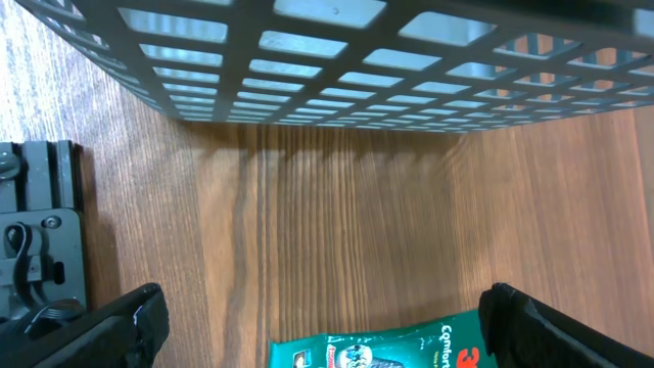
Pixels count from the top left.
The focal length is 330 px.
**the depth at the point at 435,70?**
~13.7 centimetres

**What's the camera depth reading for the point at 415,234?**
~36.4 centimetres

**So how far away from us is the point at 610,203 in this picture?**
~48.9 centimetres

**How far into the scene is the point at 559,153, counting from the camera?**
~45.7 centimetres

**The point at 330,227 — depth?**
~33.0 centimetres

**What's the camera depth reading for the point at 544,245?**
~43.4 centimetres

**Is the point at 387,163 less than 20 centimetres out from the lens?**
No

